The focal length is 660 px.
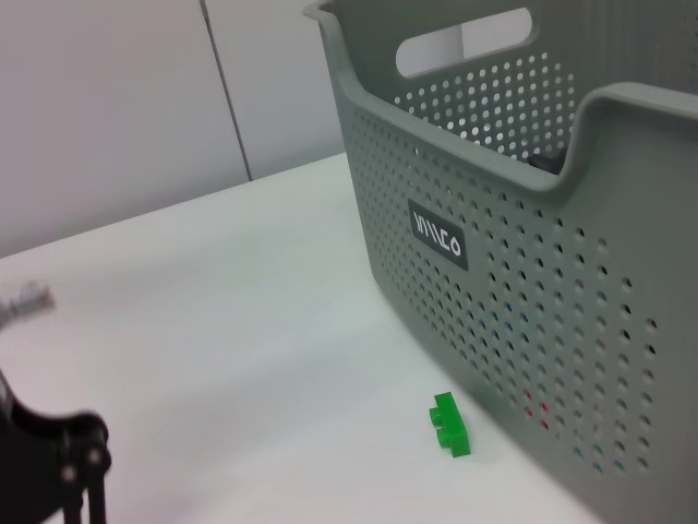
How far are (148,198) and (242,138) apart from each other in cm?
11.6

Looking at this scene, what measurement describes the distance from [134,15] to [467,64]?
0.33m

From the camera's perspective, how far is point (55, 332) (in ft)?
1.65

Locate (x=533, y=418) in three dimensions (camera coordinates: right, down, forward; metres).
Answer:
(0.079, 0.068, 0.294)

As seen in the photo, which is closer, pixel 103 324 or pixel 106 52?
pixel 103 324

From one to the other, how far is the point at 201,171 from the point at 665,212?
1.919 ft

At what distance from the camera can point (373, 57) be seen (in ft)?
1.44

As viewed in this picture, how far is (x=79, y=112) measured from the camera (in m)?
0.64

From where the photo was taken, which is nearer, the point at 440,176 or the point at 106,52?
the point at 440,176

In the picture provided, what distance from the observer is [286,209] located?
622 mm

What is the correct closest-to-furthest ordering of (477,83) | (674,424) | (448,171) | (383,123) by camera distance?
(674,424)
(448,171)
(383,123)
(477,83)

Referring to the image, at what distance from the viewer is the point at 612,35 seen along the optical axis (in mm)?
487

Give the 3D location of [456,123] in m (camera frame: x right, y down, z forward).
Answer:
(0.074, -0.104, 0.487)

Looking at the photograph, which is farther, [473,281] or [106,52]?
[106,52]

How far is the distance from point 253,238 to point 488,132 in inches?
8.63

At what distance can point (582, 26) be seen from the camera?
48.7cm

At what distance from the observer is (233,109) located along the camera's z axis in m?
0.69

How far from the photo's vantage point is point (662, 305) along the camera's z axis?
0.642 ft

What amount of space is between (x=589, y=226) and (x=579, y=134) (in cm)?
3.4

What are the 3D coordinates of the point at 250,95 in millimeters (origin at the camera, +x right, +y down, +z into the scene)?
(-109, -177, 689)

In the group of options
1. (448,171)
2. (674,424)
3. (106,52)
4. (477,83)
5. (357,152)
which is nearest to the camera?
(674,424)

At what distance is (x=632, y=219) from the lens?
192 mm

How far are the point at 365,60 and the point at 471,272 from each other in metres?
0.20
